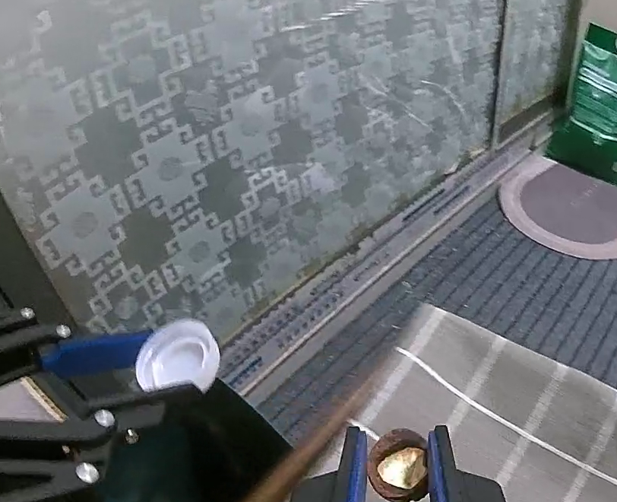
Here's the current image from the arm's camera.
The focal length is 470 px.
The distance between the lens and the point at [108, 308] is 495 millimeters.
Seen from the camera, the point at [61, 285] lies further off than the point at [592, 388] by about 267 millimeters.
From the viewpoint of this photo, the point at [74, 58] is 359 millimeters away.
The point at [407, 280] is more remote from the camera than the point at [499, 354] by 699 millimeters.
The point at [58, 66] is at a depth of 351 millimeters.
